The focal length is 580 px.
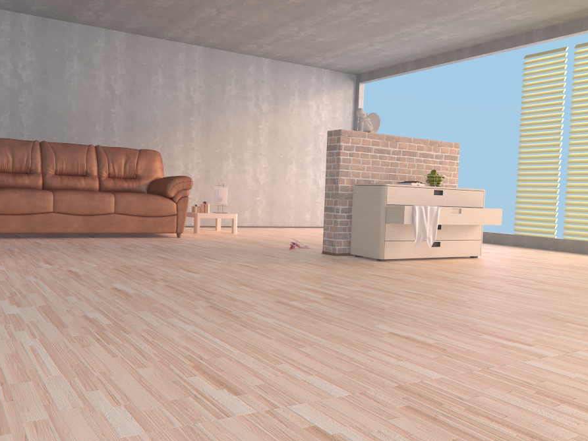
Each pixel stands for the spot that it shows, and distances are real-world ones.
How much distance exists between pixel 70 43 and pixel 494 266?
5.60 metres

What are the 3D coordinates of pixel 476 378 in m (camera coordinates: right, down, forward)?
(0.51, 0.44, 1.62)

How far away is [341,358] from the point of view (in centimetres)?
178

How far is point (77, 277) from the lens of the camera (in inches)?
127

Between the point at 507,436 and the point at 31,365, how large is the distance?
48.6 inches

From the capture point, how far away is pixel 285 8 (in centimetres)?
625

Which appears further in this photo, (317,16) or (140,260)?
(317,16)

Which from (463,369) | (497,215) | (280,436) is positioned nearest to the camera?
(280,436)

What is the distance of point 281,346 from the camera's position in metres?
1.90

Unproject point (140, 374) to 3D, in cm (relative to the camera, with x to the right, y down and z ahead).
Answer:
(-41, 41, 157)

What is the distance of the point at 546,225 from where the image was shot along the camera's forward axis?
6.47m

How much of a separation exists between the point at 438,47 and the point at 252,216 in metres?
3.46

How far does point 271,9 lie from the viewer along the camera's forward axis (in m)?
6.29

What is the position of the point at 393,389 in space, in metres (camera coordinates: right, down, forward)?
(0.26, 0.44, 1.50)

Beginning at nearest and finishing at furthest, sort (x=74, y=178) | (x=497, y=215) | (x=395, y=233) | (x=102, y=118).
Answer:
(x=395, y=233)
(x=497, y=215)
(x=74, y=178)
(x=102, y=118)

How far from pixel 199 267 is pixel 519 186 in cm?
443

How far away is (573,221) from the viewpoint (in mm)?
6175

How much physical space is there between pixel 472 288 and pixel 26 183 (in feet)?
15.0

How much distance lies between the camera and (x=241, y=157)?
8.43 meters

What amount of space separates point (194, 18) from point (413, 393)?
6.11 meters

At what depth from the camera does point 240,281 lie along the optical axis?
3289 mm

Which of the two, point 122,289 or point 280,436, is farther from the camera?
point 122,289
